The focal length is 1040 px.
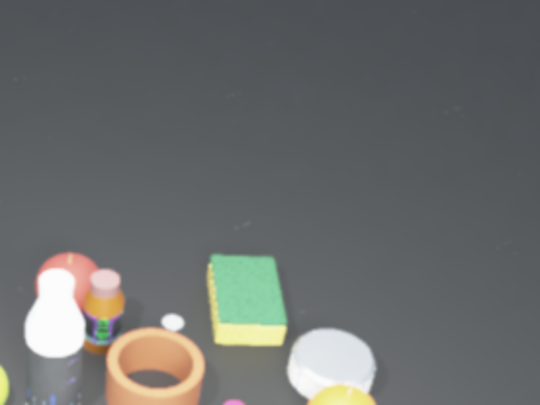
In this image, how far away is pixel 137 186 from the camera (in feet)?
4.394

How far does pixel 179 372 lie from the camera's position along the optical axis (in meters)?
1.069

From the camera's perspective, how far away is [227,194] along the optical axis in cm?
135.3

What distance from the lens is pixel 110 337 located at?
1073 millimetres

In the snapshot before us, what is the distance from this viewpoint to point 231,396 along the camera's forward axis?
106.6 centimetres

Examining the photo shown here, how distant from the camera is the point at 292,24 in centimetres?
177.1

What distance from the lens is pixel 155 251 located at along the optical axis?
4.061 ft

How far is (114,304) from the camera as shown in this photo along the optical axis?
105.2 centimetres

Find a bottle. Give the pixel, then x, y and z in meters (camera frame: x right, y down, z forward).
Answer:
[53,355], at (-0.196, 0.139, 0.929)

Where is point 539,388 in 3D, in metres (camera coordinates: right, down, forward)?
(0.279, 0.198, 1.148)
